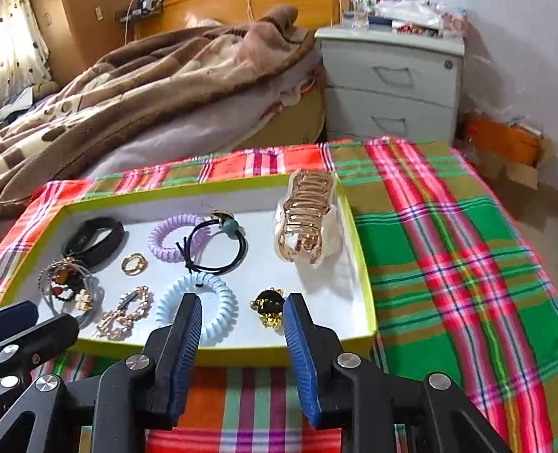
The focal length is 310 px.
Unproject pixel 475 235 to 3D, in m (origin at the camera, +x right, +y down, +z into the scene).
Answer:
(0.166, 0.007, 0.219)

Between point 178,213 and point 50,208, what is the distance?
19.7 centimetres

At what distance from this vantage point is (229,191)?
261mm

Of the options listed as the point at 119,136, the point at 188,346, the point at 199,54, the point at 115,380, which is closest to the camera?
the point at 115,380

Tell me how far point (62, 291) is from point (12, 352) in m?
0.141

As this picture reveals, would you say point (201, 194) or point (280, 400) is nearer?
point (280, 400)

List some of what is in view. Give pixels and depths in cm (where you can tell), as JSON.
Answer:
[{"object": "blue coil tie", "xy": [224, 305]}, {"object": "plaid cloth", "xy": [467, 250], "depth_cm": 21.1}, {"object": "gold-and-black clip", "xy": [270, 305], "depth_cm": 18.7}]

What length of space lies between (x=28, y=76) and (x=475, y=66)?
9.089ft

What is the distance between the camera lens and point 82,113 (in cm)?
72.7

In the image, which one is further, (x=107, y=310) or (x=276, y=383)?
(x=107, y=310)

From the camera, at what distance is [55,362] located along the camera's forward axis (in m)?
0.165

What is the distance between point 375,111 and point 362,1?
12.76 inches

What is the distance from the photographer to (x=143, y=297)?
202 millimetres

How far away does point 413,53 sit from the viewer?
2.019 feet

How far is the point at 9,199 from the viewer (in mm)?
386

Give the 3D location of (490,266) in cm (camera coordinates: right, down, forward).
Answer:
(16.5, 3.0, 19.5)

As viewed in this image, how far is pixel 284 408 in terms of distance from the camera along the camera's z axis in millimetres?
147

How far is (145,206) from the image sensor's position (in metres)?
0.267
